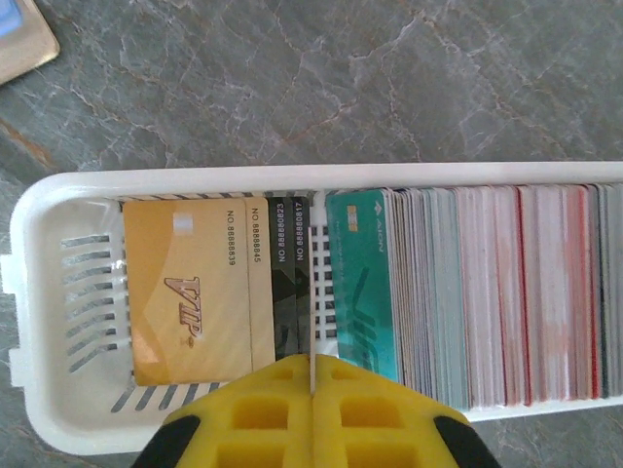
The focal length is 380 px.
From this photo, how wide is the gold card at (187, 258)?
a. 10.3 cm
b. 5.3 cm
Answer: b
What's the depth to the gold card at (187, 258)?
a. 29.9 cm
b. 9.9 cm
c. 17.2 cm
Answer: c
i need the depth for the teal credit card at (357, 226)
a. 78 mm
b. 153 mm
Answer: b
